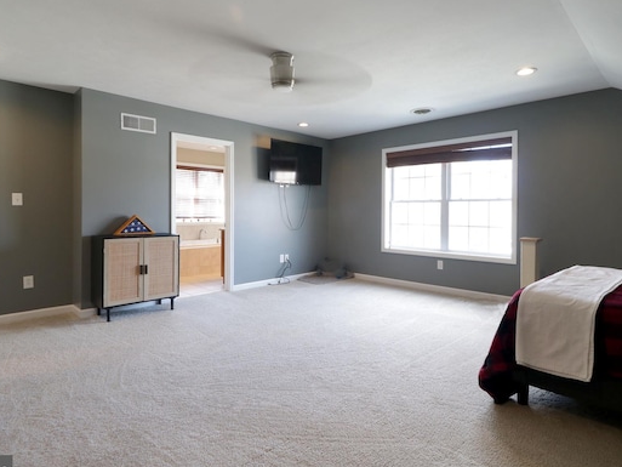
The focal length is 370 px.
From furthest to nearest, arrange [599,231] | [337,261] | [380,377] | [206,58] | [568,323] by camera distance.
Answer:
[337,261] → [599,231] → [206,58] → [380,377] → [568,323]

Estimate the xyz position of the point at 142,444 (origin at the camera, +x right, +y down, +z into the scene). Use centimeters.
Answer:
(-82, 102, 182)

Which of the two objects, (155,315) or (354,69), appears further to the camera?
(155,315)

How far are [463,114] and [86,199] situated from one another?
15.4 ft

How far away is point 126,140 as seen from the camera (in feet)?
13.9

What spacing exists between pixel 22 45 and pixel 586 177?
17.9ft

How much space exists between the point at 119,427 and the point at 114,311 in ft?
8.39

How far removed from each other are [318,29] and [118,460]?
279 cm

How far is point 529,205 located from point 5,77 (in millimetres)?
5783

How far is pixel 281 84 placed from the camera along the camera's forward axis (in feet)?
9.96

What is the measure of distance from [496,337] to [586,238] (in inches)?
103

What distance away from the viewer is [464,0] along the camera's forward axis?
7.21 ft

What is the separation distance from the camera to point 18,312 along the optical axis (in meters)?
3.87

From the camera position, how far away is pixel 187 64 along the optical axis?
323 centimetres

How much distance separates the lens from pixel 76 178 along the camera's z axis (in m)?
4.02

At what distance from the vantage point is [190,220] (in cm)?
734

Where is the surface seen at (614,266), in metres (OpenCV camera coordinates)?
(3.17, 0.34, 3.78)

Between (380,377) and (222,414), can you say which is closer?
(222,414)

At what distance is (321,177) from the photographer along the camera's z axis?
6411 millimetres

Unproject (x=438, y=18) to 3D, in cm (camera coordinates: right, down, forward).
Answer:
(86, -145, 242)

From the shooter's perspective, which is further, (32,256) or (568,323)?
(32,256)

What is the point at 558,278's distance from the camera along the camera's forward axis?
2.58m

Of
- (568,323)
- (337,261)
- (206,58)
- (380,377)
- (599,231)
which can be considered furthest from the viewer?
(337,261)
